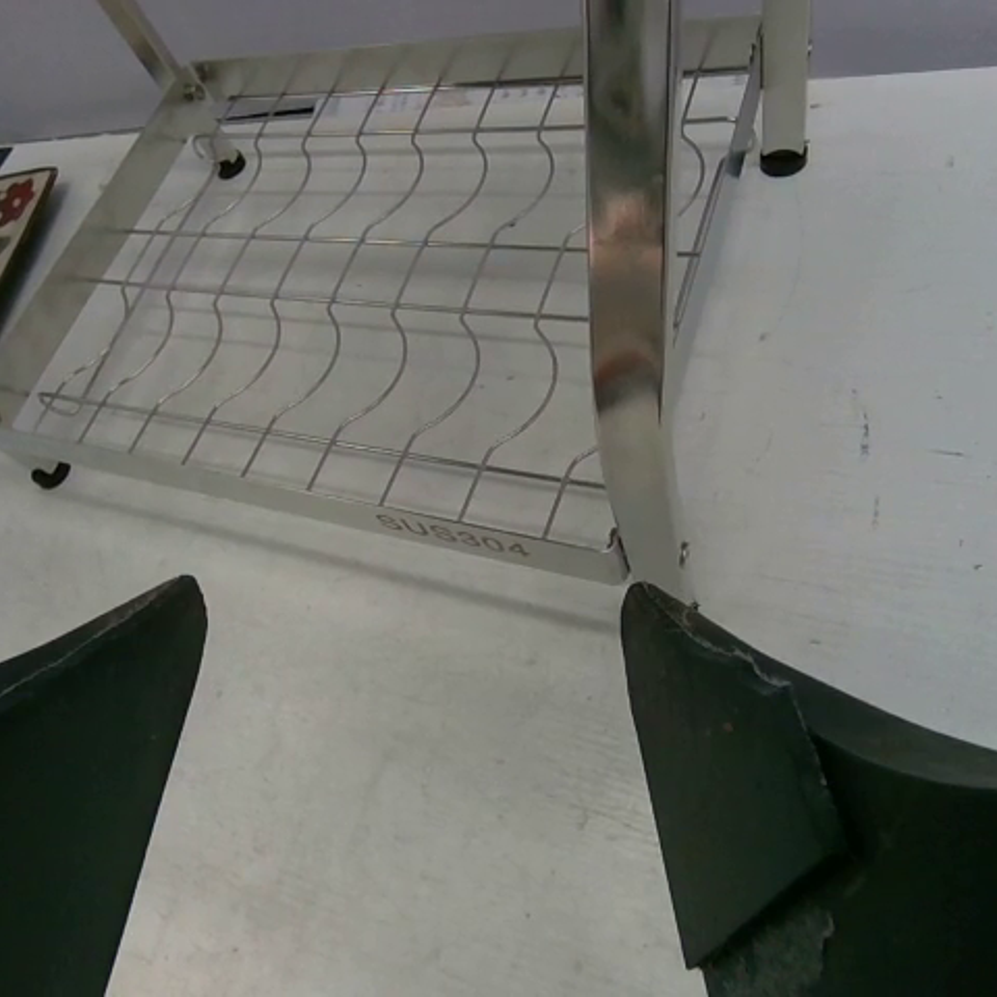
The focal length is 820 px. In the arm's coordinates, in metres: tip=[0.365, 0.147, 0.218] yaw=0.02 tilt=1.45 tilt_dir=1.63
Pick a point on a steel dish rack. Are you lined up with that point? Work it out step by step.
Steel dish rack: at (376, 289)
Going straight down, the gripper lands at: (599, 815)
Offset right in the picture ~ -0.101 m
Offset up in the picture ~ 0.301 m
Picture right, in the arm's axes = (cos(yaw), sin(yaw)) = (cos(0.02), sin(0.02)) = (1.000, 0.020)
Picture up, in the arm's axes = (-sin(yaw), cos(yaw)) = (-0.020, 1.000)
Move = offset right * picture right + offset up * picture up = -0.101 * (1.000, 0.020) + 0.301 * (-0.020, 1.000) = (-0.107, 0.299) m
New position = tip + move = (0.365, 0.147) + (-0.107, 0.299) = (0.258, 0.446) m
Length of the move = sqrt((-0.107)**2 + 0.299**2) = 0.318 m
Lined up (within 0.02 m)? 0.318 >= 0.02, so no
